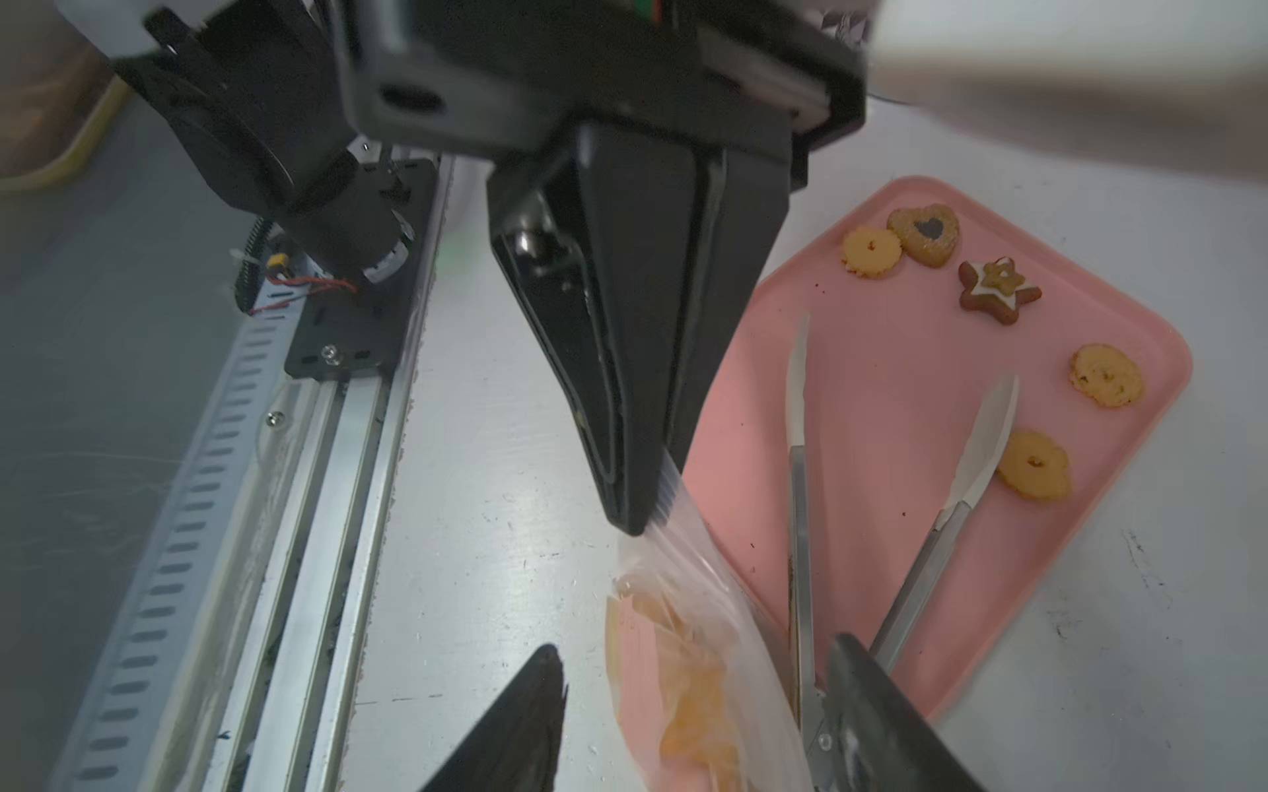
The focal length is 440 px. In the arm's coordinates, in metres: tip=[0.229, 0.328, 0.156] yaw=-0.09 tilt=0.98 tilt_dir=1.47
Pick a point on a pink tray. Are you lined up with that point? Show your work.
Pink tray: at (905, 364)
Spot straight below the gripper: (669, 675)
Error right in the picture ≈ 0.154 m
Error up in the picture ≈ 0.169 m
Picture right, in the arm's axes = (cos(yaw), sin(yaw)) = (cos(-0.09), sin(-0.09)) = (0.996, -0.090)
Picture up, in the arm's axes = (-sin(yaw), cos(yaw)) = (0.090, 0.996)
Move = error right · picture right + error up · picture up = 0.154 · (0.996, -0.090) + 0.169 · (0.090, 0.996) = (0.169, 0.154) m
Target = tip + move = (0.229, 0.328) + (0.169, 0.154) = (0.398, 0.482) m
Distance to move = √(0.169² + 0.154²) = 0.229 m
Lined up (within 0.02 m)? 0.229 ≥ 0.02, so no
